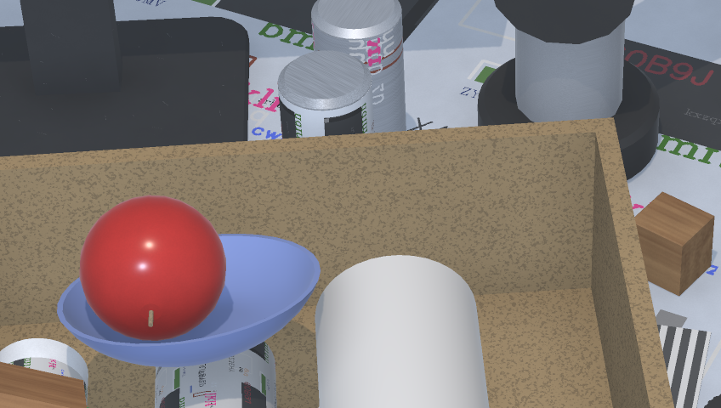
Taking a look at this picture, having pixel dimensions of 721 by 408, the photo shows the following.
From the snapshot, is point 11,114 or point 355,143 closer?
point 355,143

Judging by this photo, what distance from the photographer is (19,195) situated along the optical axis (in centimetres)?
131.8

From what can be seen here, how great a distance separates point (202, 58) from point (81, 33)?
92mm

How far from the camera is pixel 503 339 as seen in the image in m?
1.355

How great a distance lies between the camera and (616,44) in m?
1.422

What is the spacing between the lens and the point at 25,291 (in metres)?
1.365

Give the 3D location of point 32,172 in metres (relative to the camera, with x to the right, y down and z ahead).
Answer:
(-0.181, -0.018, 1.308)

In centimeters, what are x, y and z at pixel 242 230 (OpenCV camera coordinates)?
(-6.7, 1.5, 134.3)

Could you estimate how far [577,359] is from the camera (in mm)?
1340

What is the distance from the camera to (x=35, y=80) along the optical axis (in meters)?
1.530

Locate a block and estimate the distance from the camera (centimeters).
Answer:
(674,242), 135.9 centimeters

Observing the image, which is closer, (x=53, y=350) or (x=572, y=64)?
(x=53, y=350)

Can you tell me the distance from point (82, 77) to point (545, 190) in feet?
1.152

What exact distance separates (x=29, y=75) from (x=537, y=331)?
0.406m

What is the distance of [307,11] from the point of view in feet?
5.289

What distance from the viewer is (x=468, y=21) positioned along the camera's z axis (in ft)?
5.235

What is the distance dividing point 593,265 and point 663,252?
4.3cm

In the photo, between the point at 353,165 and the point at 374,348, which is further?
the point at 353,165
